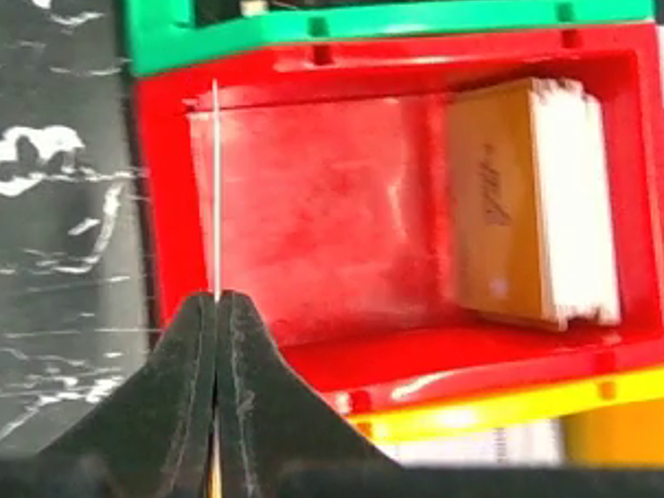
From the lens, the spot at pixel (x=204, y=463) is about 7.9 centimeters away.
The spot at pixel (x=380, y=137) and the spot at pixel (x=281, y=218) are 5.4 centimeters apart.
The spot at pixel (x=380, y=137) is at a depth of 36.3 centimeters.
The camera sees the spot at pixel (x=332, y=189) at a depth of 35.7 centimeters.
Seen from the camera, the spot at pixel (x=428, y=91) lies at a depth of 35.8 centimeters.
The spot at pixel (x=612, y=301) has a depth from the camera of 33.5 centimeters.
The picture puts the spot at pixel (x=281, y=218) at a depth of 35.1 centimeters.
The range from the camera to the spot at pixel (x=117, y=207) is 33.5 centimeters.
